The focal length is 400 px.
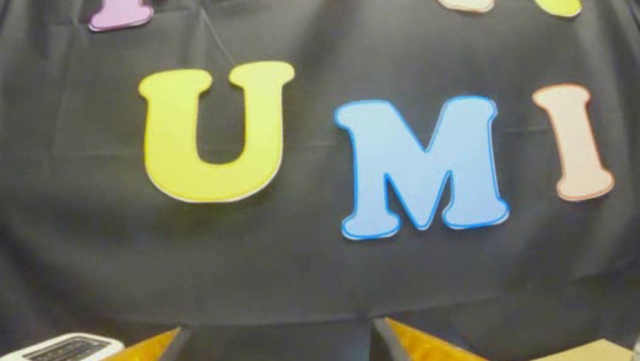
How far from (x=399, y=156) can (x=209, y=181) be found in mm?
399

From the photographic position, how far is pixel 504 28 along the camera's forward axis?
2.951 feet

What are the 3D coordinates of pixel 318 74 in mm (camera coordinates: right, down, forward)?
(-1, -267, 845)

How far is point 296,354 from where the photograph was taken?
515 millimetres

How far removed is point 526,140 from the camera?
0.83m

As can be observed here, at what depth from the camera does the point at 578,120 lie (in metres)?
0.84

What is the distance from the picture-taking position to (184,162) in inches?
30.62

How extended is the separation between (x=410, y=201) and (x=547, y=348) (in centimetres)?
53.8

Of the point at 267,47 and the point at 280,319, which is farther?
the point at 267,47

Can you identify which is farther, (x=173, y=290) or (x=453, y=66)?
(x=453, y=66)

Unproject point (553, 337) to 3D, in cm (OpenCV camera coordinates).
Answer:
(55.6, 42.2, 73.3)

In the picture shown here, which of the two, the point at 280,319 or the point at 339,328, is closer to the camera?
the point at 339,328

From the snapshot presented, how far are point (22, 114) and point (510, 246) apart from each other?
3.995ft

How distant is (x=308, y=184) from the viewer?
0.79 metres

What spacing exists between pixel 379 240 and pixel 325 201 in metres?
0.14

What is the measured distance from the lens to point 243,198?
778 millimetres

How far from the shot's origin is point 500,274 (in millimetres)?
768
